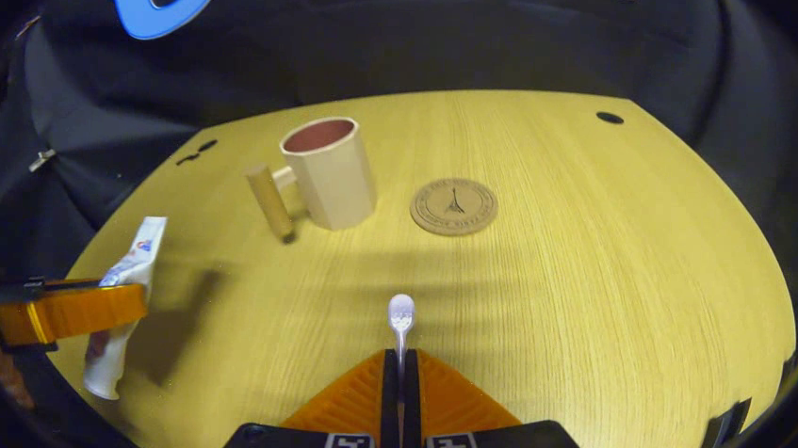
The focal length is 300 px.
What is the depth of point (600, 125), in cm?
38.4
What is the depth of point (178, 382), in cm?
18.8
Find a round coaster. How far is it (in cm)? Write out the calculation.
Position in the image: (453, 208)
Endpoints: (411, 207), (496, 207)
Size in pixels = 496 - 411 = 85 px
Real size: about 8.5 cm
Distance from the camera = focal length * real size / size in pixels = 300 * 8.5 / 85 = 30.0 cm
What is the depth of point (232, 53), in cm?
46.9
